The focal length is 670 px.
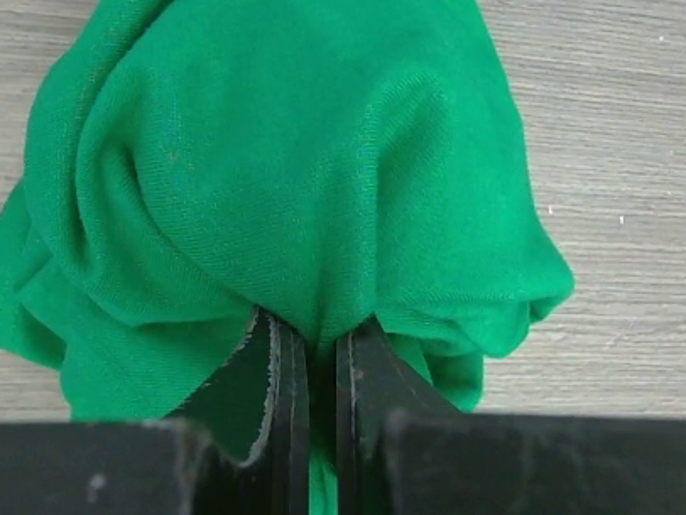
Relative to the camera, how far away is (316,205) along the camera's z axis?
118mm

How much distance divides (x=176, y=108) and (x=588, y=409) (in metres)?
0.251

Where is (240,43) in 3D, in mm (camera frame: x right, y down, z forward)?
(-21, -45, 137)

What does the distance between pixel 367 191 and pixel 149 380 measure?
73 mm

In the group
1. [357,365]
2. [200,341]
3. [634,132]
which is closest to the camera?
[357,365]

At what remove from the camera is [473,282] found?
0.418 ft

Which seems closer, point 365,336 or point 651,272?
point 365,336

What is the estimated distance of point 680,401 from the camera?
0.318 m

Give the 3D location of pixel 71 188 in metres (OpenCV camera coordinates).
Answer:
(-0.057, -0.015, 0.139)

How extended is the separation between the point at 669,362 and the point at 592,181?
98mm

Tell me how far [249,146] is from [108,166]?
0.106ft

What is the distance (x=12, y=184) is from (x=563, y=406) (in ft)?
0.822

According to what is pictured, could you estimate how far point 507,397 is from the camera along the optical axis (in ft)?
0.983

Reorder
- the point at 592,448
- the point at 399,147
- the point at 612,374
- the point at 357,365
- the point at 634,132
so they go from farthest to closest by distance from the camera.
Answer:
1. the point at 612,374
2. the point at 634,132
3. the point at 399,147
4. the point at 357,365
5. the point at 592,448

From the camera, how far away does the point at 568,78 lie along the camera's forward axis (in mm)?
271

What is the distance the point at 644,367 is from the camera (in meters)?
0.310

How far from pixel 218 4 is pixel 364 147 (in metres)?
0.054

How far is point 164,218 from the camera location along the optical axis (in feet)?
0.417

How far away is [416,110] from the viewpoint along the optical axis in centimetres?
12.1

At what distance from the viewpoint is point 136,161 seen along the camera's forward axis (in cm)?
13.4

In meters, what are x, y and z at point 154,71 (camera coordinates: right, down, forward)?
(-0.039, -0.038, 0.134)

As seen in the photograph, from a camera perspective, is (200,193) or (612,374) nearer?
(200,193)

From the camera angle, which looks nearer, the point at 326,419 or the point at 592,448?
the point at 592,448
